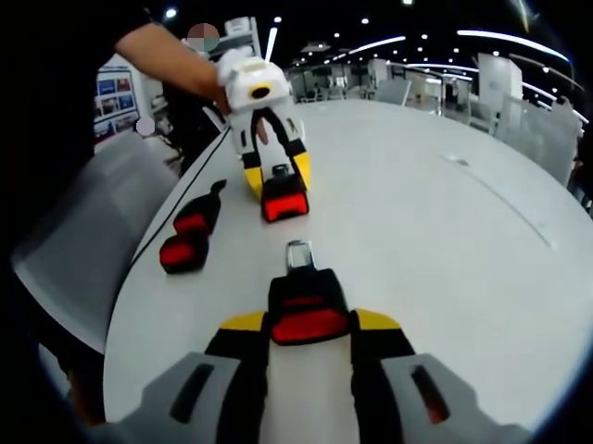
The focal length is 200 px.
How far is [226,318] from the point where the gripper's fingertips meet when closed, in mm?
67

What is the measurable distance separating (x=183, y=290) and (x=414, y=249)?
0.23 m

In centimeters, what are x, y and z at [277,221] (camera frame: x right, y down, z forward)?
(-2.9, -0.6, 22.1)

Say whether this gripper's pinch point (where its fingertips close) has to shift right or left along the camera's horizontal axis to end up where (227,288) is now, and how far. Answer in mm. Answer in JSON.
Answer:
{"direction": "left", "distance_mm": 71}

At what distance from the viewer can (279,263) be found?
0.17 m

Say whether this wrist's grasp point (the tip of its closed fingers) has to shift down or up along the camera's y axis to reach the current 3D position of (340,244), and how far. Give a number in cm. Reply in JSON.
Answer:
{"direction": "up", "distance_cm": 4.5}

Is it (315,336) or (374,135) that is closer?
(315,336)

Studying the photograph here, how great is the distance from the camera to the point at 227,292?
15.4 cm

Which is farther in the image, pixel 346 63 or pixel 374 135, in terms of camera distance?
pixel 346 63

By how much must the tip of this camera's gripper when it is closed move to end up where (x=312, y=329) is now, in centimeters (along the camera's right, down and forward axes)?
(0.1, -0.2, -2.5)

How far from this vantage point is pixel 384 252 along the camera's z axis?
0.17 metres

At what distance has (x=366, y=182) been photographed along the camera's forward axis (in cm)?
26.3

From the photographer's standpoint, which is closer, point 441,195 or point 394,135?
point 441,195

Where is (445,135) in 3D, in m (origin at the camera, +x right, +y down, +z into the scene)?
(0.443, -0.284, 0.441)

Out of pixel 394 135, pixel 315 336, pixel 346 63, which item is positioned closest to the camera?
pixel 315 336

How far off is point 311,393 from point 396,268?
0.12 m

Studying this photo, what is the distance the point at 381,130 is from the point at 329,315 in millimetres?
531

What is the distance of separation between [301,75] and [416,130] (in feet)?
20.87

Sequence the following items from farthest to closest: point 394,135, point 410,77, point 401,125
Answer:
1. point 410,77
2. point 401,125
3. point 394,135

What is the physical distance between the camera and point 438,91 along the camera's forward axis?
3.66 meters

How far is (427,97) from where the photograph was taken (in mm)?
4021

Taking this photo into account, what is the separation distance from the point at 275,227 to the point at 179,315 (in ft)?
0.45

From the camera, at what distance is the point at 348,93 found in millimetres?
4481

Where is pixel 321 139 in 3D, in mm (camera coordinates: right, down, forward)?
(47, -221, 460)

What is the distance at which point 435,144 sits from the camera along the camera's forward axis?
37.4cm

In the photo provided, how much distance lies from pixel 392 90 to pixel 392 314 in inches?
66.01

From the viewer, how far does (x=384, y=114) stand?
71.3cm
